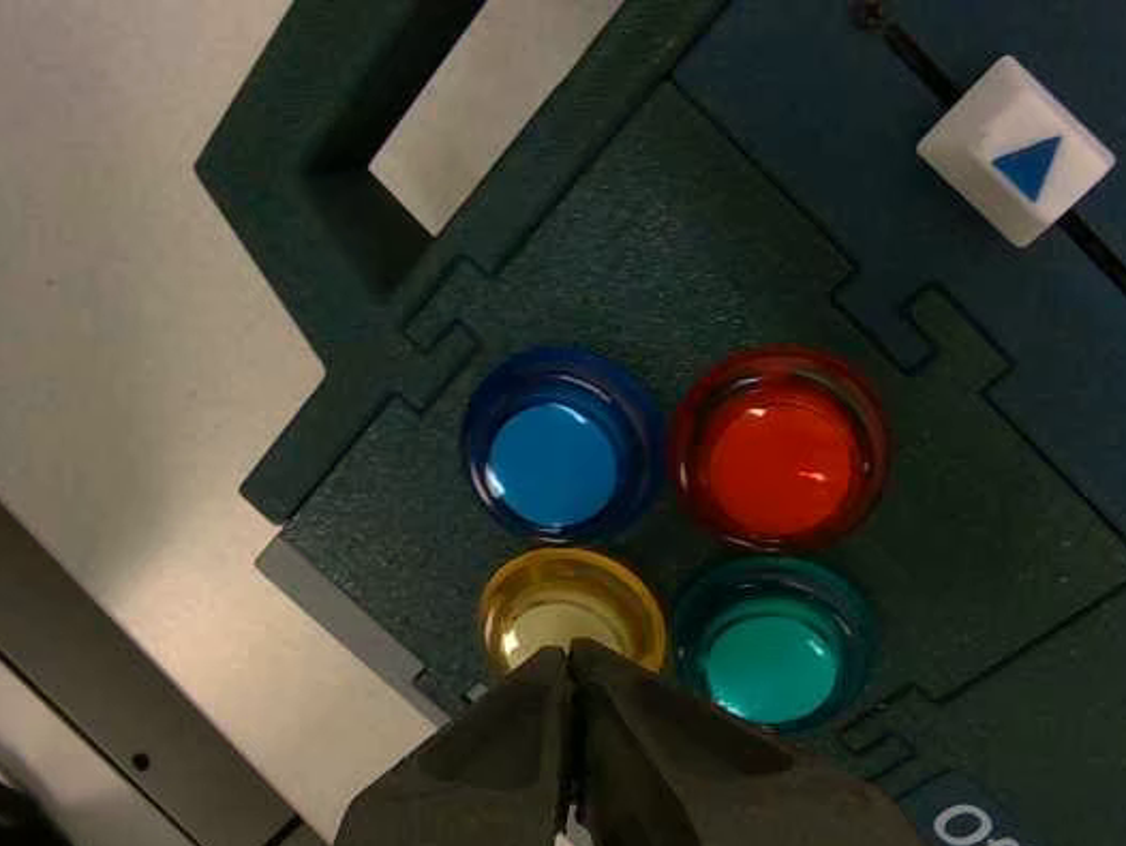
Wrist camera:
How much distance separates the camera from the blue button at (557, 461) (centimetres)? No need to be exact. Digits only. 14
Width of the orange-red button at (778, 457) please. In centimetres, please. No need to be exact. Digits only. 3
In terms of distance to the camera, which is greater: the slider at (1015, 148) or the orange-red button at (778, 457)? orange-red button
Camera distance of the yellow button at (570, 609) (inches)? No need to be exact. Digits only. 6
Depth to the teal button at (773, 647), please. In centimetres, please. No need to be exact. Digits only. 14
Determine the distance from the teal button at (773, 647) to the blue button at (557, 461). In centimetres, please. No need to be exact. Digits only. 5
